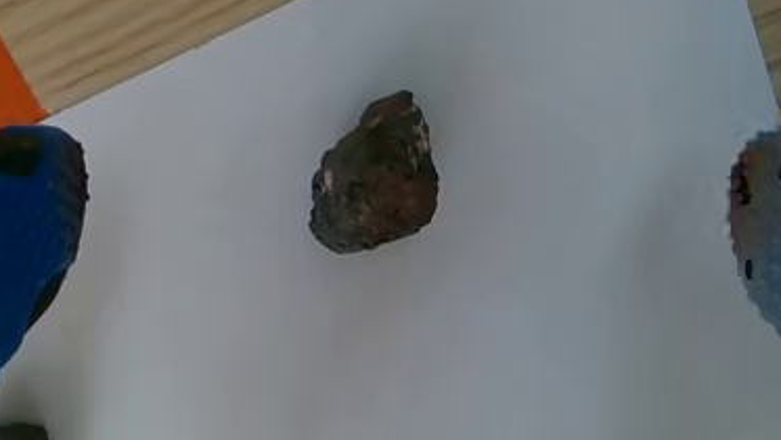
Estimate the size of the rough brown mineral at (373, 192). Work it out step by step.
True size ≈ 1.9 cm
Opposite edges: (353, 130), (389, 239)
Size in the image = √((389 - 353)² + (239 - 130)²) = 115 px
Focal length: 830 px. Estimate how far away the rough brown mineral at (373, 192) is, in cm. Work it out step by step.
Depth = focal length · true size / size in the image = 830 · 1.9 / 115 = 13.7 cm
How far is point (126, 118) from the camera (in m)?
0.145
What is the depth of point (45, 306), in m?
0.109
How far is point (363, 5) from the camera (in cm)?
14.0
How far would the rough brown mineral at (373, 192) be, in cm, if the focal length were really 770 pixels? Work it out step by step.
Depth = focal length · true size / size in the image = 770 · 1.9 / 115 = 12.7 cm
